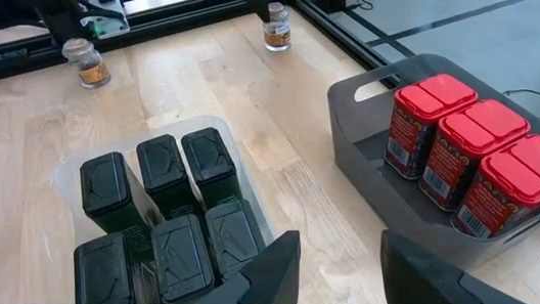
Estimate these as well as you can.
On which side should I place a label so it stays clear of the lid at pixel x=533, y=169, left or right?
left
Relative to the lid, is a rightward gripper move in the camera view a move away from or toward it?
toward
